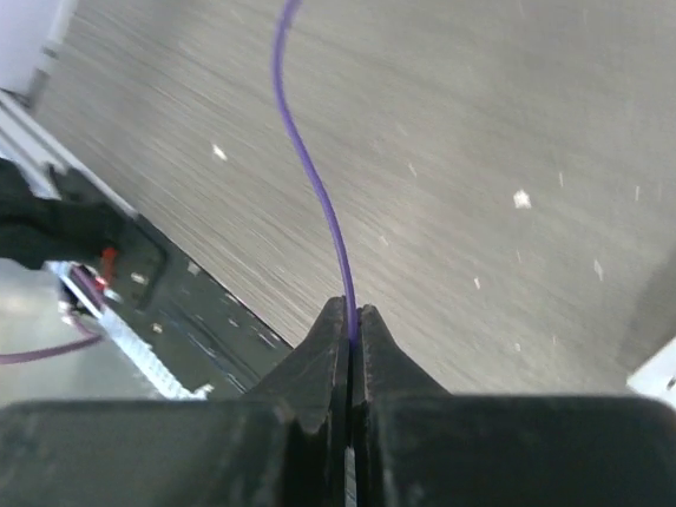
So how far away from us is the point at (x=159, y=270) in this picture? 50.8cm.
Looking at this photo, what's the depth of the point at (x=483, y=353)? 34.3cm.
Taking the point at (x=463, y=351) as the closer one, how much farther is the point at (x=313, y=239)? 7.1cm.
